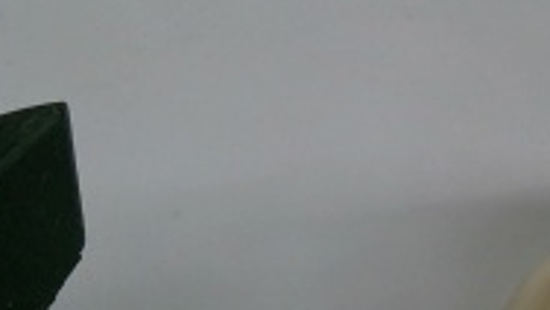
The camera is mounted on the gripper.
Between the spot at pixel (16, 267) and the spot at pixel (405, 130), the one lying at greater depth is the spot at pixel (405, 130).
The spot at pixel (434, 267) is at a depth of 221 mm.
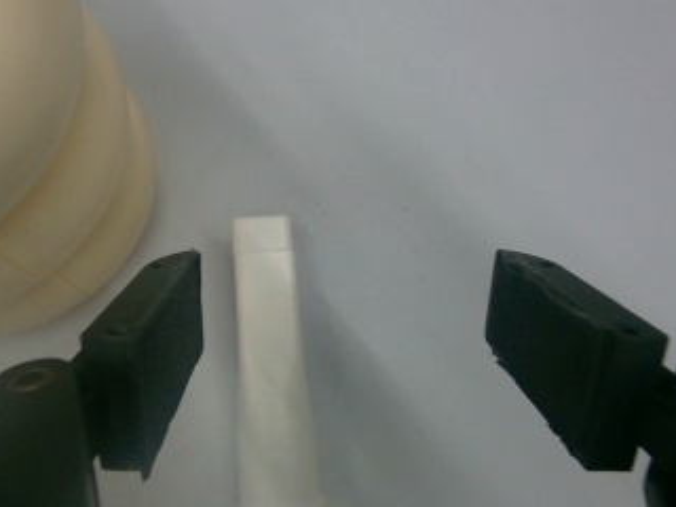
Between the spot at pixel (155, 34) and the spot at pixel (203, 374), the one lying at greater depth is the spot at pixel (155, 34).
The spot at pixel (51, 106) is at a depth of 80 mm.
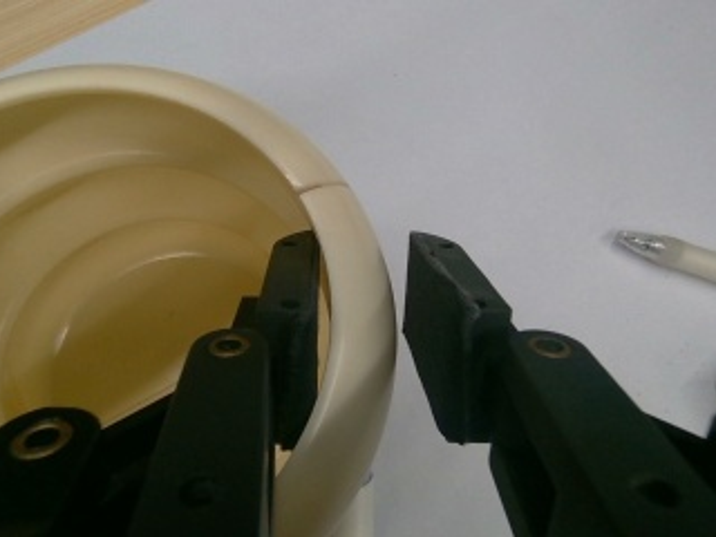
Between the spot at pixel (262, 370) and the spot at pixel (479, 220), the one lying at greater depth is the spot at pixel (479, 220).
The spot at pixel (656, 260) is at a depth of 201 mm.
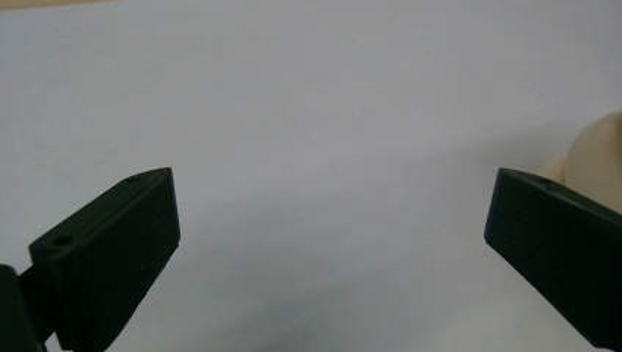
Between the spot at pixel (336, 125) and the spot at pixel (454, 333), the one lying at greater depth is the spot at pixel (336, 125).
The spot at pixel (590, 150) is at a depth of 140 mm.
